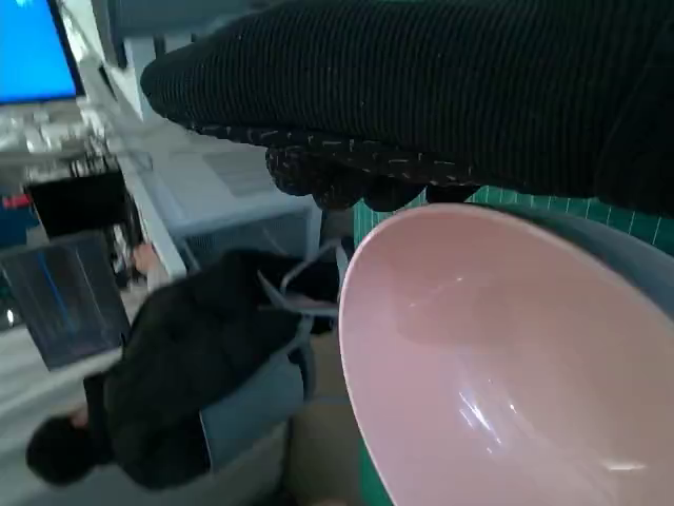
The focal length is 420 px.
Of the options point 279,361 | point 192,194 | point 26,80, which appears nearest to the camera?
point 26,80

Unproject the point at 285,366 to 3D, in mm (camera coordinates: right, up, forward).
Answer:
(-161, -369, 1364)

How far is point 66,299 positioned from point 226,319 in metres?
0.953

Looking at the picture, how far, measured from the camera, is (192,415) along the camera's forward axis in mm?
1161

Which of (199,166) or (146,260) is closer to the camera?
(146,260)

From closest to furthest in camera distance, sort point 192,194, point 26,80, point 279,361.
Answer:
point 26,80, point 279,361, point 192,194

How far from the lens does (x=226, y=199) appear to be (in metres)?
1.810

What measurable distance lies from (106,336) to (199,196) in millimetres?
769

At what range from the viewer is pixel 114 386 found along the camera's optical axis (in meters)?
1.183

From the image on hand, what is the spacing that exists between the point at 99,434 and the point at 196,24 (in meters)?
1.176

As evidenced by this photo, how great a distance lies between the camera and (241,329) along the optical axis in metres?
1.184

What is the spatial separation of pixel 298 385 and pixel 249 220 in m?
0.731

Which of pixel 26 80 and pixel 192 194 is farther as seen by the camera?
pixel 192 194

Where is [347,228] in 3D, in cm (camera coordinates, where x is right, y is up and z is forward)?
(4.9, 10.3, 187.7)

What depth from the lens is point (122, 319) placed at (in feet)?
6.278

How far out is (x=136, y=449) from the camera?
119.2 centimetres

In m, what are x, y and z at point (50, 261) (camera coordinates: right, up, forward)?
(-1.115, -0.040, 1.643)

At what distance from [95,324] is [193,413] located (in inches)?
38.19

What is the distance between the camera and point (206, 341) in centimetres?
116.7

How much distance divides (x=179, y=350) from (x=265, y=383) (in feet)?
0.954

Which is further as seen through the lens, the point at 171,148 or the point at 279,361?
the point at 171,148

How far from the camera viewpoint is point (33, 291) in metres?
1.652

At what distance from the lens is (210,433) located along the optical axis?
1189 millimetres
